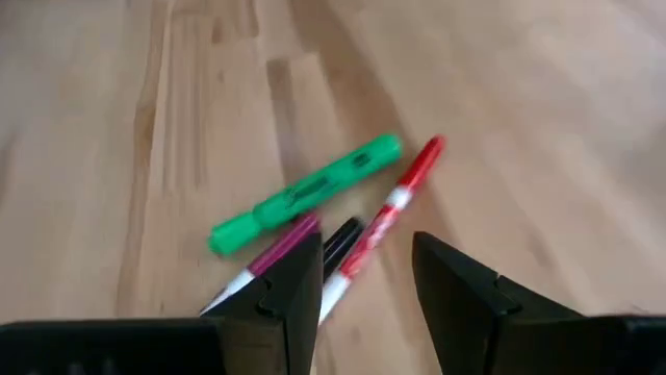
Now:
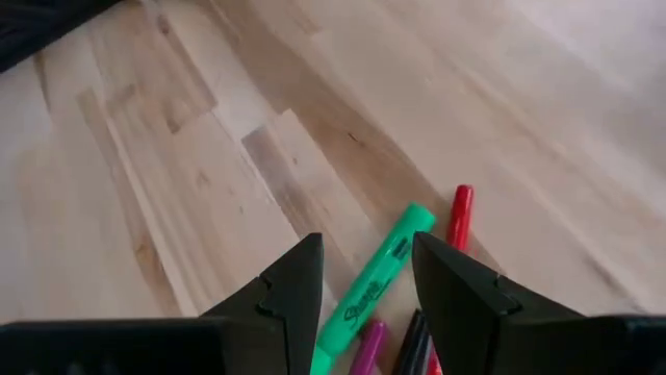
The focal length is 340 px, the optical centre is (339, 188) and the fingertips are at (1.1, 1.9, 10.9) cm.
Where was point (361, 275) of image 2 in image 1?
[316, 172]
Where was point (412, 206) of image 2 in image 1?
[384, 134]
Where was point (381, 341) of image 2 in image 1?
[309, 231]
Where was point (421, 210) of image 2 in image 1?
[391, 141]
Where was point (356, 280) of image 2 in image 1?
[309, 175]
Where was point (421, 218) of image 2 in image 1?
[390, 146]
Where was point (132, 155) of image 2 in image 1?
[173, 47]
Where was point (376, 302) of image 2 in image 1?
[319, 197]
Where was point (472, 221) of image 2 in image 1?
[436, 167]
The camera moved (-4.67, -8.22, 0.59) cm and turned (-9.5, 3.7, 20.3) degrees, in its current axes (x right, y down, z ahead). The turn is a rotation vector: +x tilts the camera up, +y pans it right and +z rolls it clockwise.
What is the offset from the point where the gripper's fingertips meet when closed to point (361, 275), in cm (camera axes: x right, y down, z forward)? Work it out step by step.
In image 1: (316, 172)
Lens distortion: small
Corrected for the turn = (316, 172) rotated by (9.5, -3.7, -20.3) degrees = (279, 129)
Disparity in y = 129 − 275 = -146 px
Pixels from centre = 129 − 188 = -59 px
Depth = (focal length × move down − pixels from centre × move ahead) / disparity = (340 × (-8.22) − (-59) × 0.59) / (-146) = (-2794.8 − (-34.81)) / (-146) = -2759.99 / (-146) = 18.9 cm
Right of the camera = (x − centre x) × depth / focal length = (361 − 339) × 18.9 / 340 = 1.2 cm
Down from the camera = (y − centre y) × depth / focal length = (275 − 188) × 18.9 / 340 = 4.8 cm
Offset = (right, down, depth) − fingertips = (1.2, 4.8, 18.9) − (1.1, 1.9, 10.9) = (0.1, 2.9, 8.0) cm
Between the fingers? no
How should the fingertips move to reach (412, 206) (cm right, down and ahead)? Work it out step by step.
In image 1: (384, 134)
Lens distortion: small
Corrected for the turn = (384, 134) rotated by (9.5, -3.7, -20.3) degrees = (331, 67)
Disparity in y = 67 − 206 = -139 px
Pixels from centre = 67 − 188 = -121 px
Depth = (focal length × move down − pixels from centre × move ahead) / disparity = (340 × (-8.22) − (-121) × 0.59) / (-139) = (-2794.8 − (-71.39)) / (-139) = -2723.41 / (-139) = 19.6 cm
Right of the camera = (x − centre x) × depth / focal length = (412 − 339) × 19.6 / 340 = 4.2 cm
Down from the camera = (y − centre y) × depth / focal length = (206 − 188) × 19.6 / 340 = 1.0 cm
Offset = (right, down, depth) − fingertips = (4.2, 1.0, 19.6) − (1.1, 1.9, 10.9) = (3.1, -0.9, 8.7) cm
Between the fingers? no
